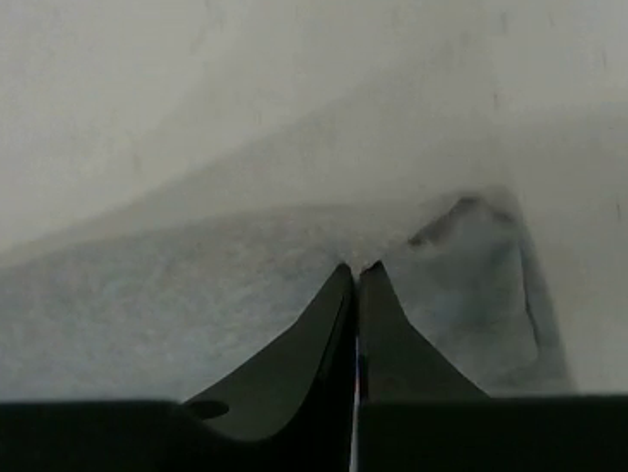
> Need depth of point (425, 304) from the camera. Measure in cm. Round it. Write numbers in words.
Twenty-three centimetres
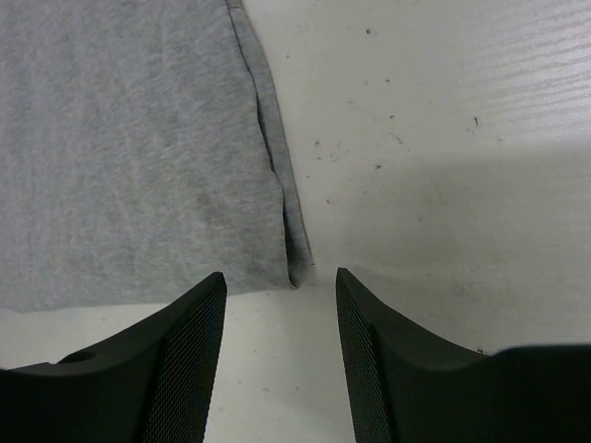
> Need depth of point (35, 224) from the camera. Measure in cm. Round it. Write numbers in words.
Thirty-one centimetres
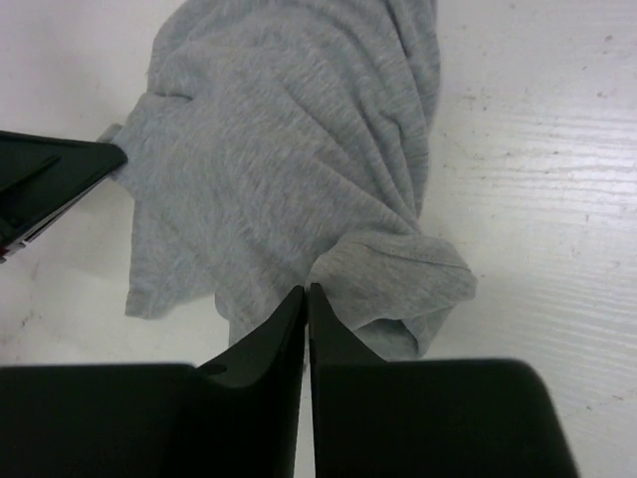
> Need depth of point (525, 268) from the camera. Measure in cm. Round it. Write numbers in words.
Eighteen centimetres
